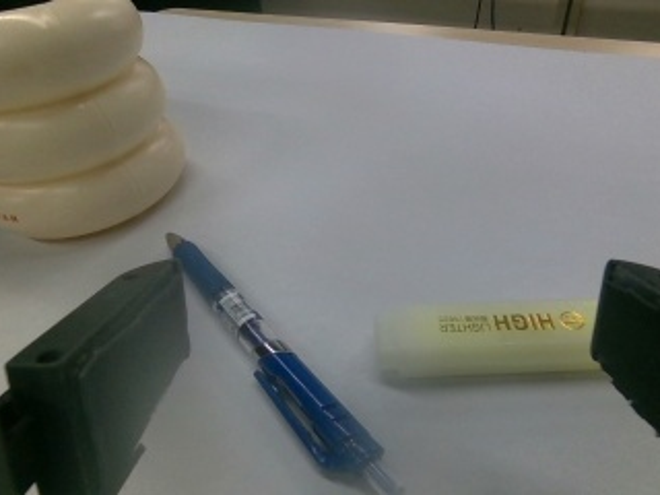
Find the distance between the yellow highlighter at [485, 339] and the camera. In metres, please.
Its depth is about 0.138 m.
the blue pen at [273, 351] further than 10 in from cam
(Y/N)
N
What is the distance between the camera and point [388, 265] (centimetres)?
About 18.7 cm from the camera.
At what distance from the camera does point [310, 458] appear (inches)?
Maybe 5.1 in.
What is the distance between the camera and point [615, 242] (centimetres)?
I'd estimate 18.2 cm.
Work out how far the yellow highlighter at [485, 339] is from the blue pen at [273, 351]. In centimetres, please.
Roughly 6.8 cm in a straight line.
